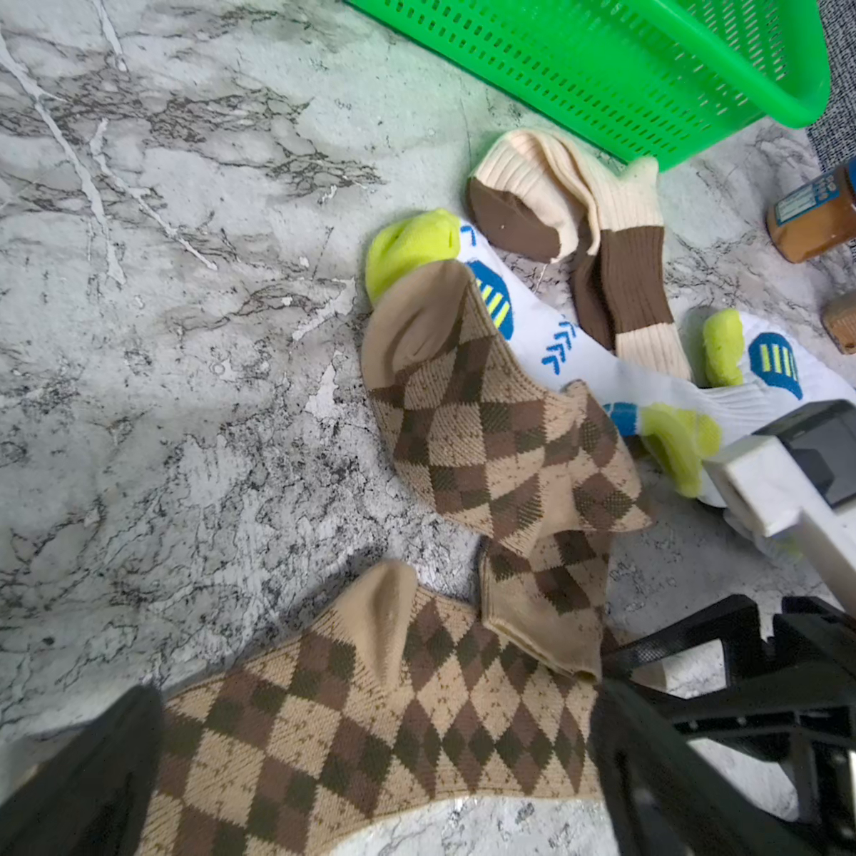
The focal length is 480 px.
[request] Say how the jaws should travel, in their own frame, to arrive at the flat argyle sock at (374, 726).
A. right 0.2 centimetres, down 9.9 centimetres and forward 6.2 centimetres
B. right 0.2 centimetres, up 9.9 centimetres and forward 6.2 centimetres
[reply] A.
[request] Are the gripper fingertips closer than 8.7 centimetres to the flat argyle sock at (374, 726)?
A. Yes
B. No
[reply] B.
